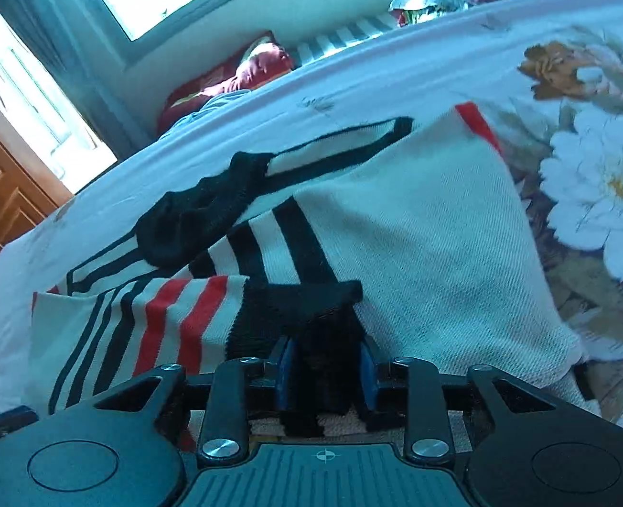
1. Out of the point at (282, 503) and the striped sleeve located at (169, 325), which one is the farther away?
The striped sleeve located at (169, 325)
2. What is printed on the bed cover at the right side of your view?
Large flowers and leaves.
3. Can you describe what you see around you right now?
My gripper is over a light-coloured knitted garment with dark and red stripes, lying partly folded on a bed with a flower-printed cover. Behind it are some red bedding or cushions, a window, a blue-grey curtain and part of a brown wooden door or panel.
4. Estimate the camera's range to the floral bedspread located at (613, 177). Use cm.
15.5 centimetres
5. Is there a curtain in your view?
Yes, on the left.
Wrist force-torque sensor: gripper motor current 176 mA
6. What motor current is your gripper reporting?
My gripper motor current reads 176 mA.
